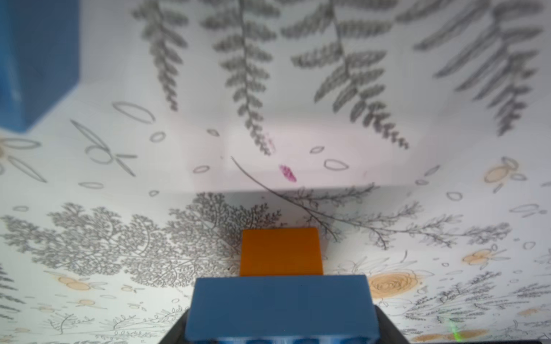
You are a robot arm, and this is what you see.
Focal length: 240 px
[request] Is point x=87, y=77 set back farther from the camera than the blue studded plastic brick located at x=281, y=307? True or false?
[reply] false
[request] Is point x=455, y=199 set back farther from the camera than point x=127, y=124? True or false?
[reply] true
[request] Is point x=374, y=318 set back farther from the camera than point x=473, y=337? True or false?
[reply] false
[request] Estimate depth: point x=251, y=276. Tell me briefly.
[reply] In camera coordinates, point x=251, y=276 has a depth of 3.4 inches.
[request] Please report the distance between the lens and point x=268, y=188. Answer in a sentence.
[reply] Seen from the camera, point x=268, y=188 lies at a depth of 3.4 inches.
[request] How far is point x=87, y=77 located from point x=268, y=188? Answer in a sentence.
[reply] Measured point to point, point x=87, y=77 and point x=268, y=188 are 2.2 inches apart.
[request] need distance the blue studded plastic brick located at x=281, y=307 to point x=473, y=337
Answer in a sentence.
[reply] The distance of the blue studded plastic brick located at x=281, y=307 from point x=473, y=337 is about 11.7 inches.
